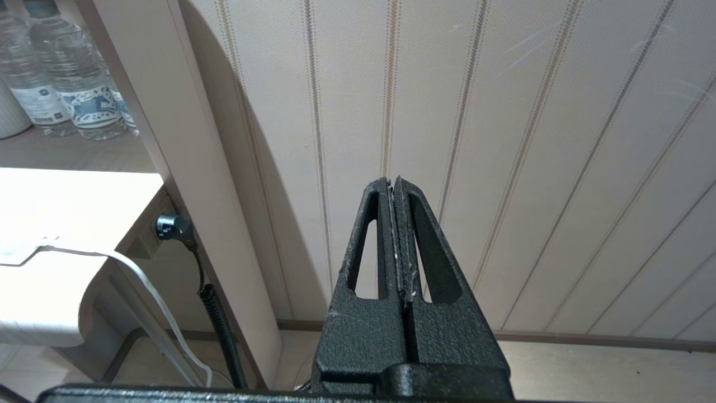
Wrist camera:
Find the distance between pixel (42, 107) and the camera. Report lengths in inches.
Roughly 20 in from the viewpoint.

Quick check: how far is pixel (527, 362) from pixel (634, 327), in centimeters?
They're about 27 cm apart.

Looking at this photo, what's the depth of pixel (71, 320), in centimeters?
Depth: 34 cm.

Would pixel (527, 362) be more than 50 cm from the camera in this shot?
yes

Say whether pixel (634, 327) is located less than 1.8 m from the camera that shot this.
yes

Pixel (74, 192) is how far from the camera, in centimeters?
Pixel (74, 192) sits about 48 cm away.

